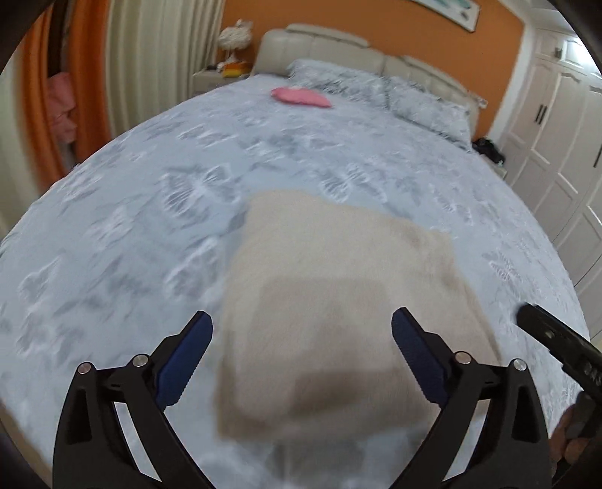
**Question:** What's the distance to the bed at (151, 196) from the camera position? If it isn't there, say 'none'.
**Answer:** 273 millimetres.

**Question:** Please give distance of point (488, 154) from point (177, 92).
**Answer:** 2709 millimetres.

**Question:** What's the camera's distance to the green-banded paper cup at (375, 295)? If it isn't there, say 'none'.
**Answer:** none

